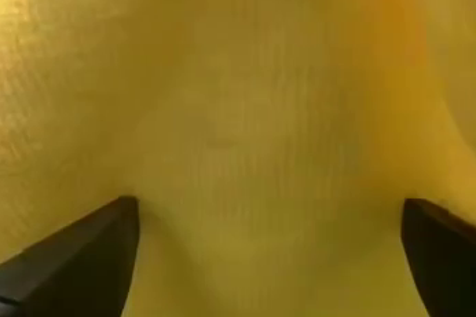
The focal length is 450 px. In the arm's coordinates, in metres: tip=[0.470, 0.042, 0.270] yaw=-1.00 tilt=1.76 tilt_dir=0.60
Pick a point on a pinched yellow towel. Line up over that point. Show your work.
Pinched yellow towel: at (275, 59)
Spot straight below the gripper: (274, 216)
Error right in the picture ~ -0.005 m
Error up in the picture ~ 0.001 m
Picture right, in the arm's axes = (cos(yaw), sin(yaw)) = (cos(-1.00), sin(-1.00)) = (0.540, -0.841)
Picture up, in the arm's axes = (-sin(yaw), cos(yaw)) = (0.841, 0.540)
Move = error right * picture right + error up * picture up = -0.005 * (0.540, -0.841) + 0.001 * (0.841, 0.540) = (-0.002, 0.005) m
Target = tip + move = (0.470, 0.042) + (-0.002, 0.005) = (0.468, 0.047) m
Distance to move = sqrt((-0.002)**2 + 0.005**2) = 0.005 m
Lined up before the move (within 0.02 m)? 0.005 < 0.02, so yes
